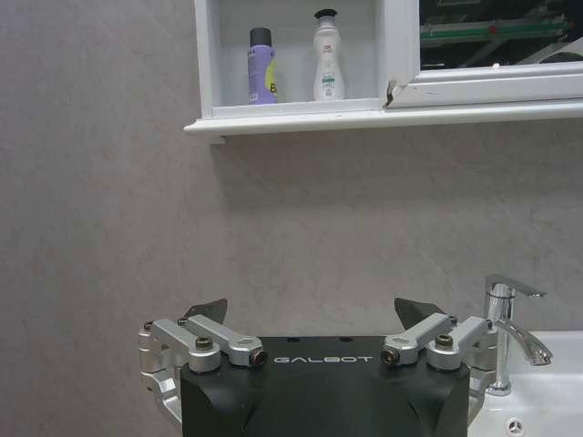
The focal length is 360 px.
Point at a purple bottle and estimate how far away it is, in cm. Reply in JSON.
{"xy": [260, 66], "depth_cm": 55.4}
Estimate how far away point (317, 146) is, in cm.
63.3
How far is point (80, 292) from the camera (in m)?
0.70
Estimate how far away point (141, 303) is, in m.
0.69
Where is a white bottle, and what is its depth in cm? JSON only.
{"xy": [327, 55], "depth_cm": 55.8}
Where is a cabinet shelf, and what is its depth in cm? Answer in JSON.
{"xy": [301, 118], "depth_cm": 51.6}
